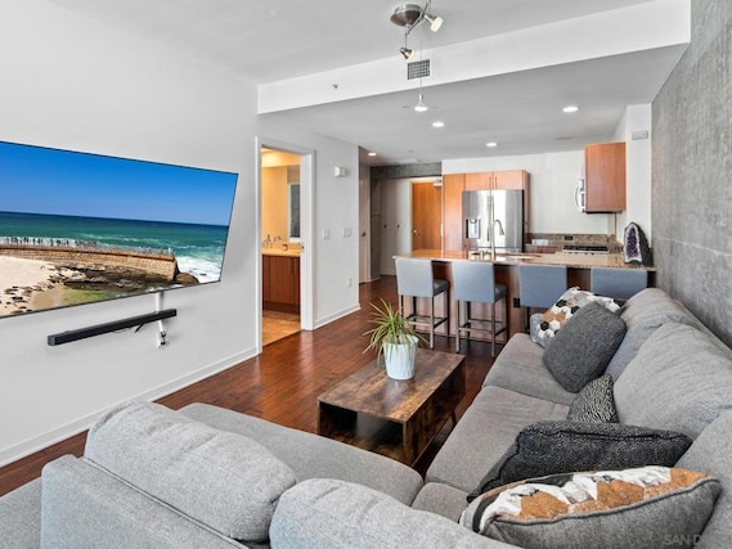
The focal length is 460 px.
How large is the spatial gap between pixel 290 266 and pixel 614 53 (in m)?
4.47

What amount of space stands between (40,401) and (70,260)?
0.86 metres

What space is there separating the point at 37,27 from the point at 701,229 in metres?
3.77

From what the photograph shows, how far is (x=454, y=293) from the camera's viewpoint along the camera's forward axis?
4.74 m

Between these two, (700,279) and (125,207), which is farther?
(125,207)

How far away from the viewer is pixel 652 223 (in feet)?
13.1

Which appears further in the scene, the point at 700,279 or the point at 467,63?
the point at 467,63

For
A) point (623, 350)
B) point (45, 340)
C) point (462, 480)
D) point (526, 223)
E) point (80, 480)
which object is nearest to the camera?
point (80, 480)

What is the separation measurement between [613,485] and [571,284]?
13.0ft

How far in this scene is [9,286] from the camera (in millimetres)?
2402

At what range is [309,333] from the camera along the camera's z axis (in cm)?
531

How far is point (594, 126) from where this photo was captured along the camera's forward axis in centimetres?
526

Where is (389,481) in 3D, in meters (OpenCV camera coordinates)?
(0.08, 0.68, 1.51)

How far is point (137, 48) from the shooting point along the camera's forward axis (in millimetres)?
3131

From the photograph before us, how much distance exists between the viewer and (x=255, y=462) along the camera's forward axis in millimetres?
934

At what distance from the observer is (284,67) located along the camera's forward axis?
12.3ft

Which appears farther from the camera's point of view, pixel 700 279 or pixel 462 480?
pixel 700 279

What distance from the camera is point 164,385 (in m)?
3.49

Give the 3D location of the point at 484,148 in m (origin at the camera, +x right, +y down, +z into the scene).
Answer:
(1.73, -1.85, 6.80)

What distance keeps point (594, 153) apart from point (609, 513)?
4.34 meters

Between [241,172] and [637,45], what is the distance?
3087mm

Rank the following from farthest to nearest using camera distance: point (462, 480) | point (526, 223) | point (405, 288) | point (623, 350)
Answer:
1. point (526, 223)
2. point (405, 288)
3. point (623, 350)
4. point (462, 480)

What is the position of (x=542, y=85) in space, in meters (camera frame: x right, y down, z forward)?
(1.35, -1.45, 3.57)
